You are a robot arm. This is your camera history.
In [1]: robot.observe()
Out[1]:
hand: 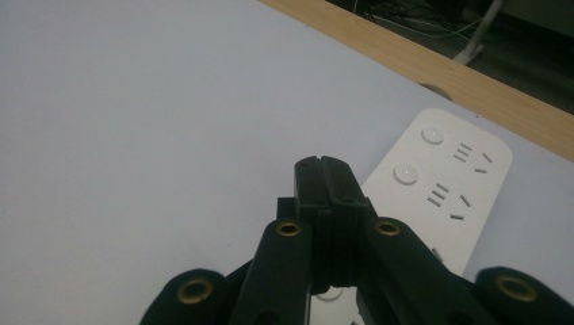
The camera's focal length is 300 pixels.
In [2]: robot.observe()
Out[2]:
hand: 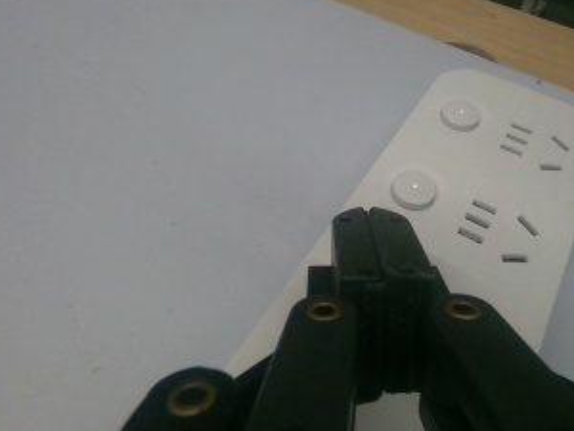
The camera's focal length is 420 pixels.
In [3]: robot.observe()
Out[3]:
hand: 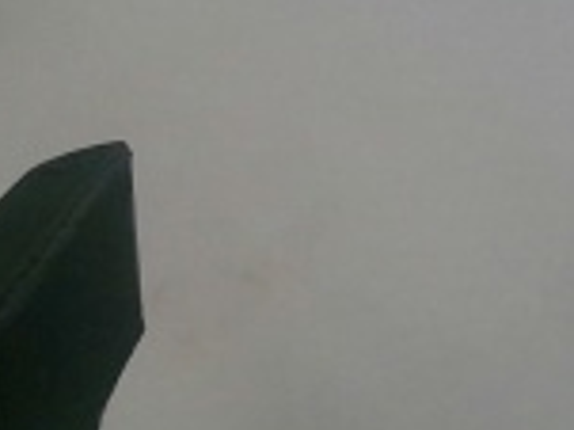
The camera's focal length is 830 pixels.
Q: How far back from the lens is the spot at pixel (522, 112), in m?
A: Around 0.237 m.
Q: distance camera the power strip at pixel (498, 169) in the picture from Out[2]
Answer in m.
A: I'd estimate 0.132 m.
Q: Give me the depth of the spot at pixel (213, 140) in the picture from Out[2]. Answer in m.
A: About 0.189 m from the camera.
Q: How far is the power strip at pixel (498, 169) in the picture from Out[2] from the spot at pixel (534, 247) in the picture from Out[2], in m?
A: About 0.030 m apart.
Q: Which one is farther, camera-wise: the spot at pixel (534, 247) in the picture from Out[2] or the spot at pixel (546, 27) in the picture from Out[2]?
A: It's the spot at pixel (546, 27) in the picture from Out[2].
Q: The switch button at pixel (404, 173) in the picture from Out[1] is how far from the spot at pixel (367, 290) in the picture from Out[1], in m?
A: Roughly 0.117 m in a straight line.
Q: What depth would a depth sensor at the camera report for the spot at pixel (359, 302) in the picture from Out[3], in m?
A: It's about 0.199 m away.
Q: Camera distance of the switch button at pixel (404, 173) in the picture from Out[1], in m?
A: It's about 0.173 m away.
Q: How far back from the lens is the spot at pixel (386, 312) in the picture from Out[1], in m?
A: Close to 0.062 m.
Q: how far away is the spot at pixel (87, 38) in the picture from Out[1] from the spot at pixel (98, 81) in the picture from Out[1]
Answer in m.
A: Roughly 0.073 m in a straight line.
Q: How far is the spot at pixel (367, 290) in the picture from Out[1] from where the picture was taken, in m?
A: 0.070 m, roughly.
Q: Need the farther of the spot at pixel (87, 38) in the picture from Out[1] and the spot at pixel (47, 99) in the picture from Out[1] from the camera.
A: The spot at pixel (87, 38) in the picture from Out[1], I'd say.
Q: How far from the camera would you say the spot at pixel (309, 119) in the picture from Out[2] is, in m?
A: 0.193 m from the camera.
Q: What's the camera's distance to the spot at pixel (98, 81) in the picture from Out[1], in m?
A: Maybe 0.256 m.
